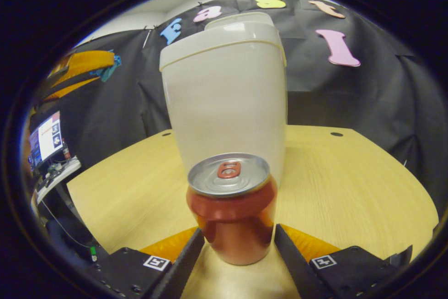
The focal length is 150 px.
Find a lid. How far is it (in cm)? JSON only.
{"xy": [216, 181], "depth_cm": 9.3}
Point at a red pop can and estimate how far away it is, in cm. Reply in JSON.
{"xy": [231, 196], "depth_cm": 8.1}
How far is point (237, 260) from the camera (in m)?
0.11
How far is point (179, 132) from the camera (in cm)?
21.5
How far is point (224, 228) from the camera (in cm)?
8.7
